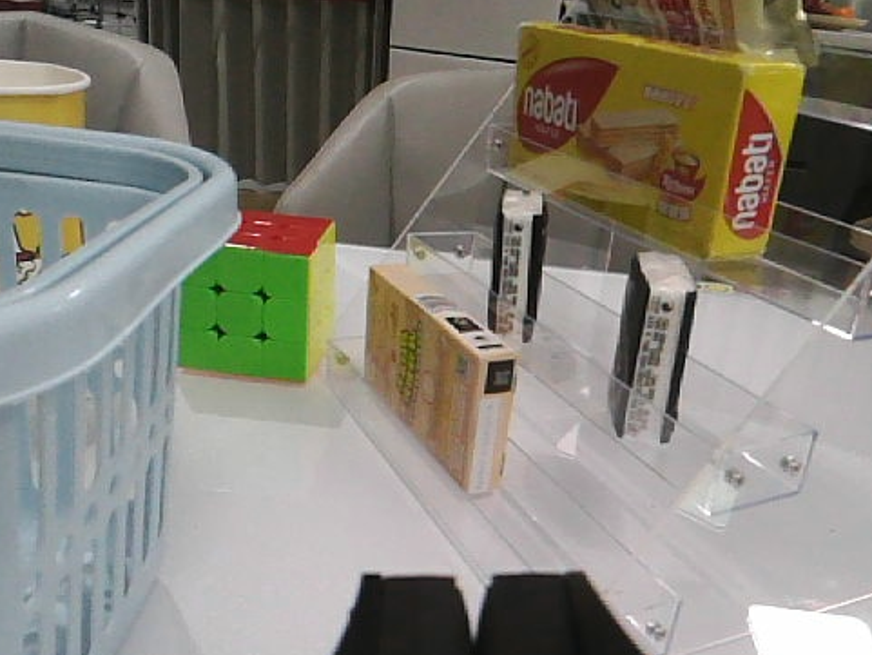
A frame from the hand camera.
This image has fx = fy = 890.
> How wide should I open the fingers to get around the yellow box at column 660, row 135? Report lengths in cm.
9.1 cm
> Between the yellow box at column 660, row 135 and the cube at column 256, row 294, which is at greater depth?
The cube
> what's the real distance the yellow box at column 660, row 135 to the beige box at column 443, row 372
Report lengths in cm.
16.6 cm
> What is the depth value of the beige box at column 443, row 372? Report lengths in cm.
49.0 cm
